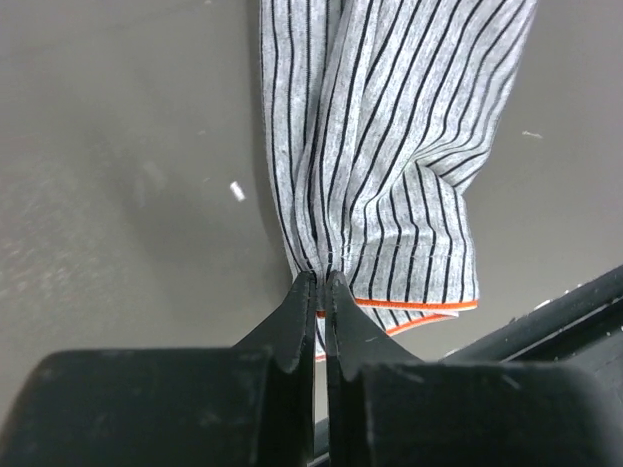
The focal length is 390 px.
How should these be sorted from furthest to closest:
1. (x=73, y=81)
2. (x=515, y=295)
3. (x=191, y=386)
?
(x=515, y=295) > (x=73, y=81) > (x=191, y=386)

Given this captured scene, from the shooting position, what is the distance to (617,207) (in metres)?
0.202

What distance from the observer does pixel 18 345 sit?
0.146 meters

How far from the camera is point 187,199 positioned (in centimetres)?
14.8

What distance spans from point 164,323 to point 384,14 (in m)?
0.146

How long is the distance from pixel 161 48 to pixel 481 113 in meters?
0.130

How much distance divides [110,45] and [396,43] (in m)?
0.101

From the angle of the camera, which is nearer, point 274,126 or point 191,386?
point 191,386

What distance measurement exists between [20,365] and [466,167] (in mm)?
196

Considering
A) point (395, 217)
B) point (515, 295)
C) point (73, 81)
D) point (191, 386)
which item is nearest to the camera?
point (191, 386)

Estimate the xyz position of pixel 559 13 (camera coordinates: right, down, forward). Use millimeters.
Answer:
(108, -96, 166)

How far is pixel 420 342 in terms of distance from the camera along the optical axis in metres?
0.191

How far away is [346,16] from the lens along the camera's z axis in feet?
0.460

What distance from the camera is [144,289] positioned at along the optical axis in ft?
0.499

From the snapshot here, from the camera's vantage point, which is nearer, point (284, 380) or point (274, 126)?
point (284, 380)

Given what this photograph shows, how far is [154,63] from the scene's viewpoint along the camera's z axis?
134 mm

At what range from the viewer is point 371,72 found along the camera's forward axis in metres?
0.147

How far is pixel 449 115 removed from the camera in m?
0.161

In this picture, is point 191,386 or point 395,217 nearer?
point 191,386

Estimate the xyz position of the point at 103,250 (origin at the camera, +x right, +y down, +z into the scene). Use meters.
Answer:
(-0.077, 0.006, 0.145)

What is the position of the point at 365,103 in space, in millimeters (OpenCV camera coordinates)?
(21, -50, 150)

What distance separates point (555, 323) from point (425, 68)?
0.585 feet

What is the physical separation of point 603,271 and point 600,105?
0.090m
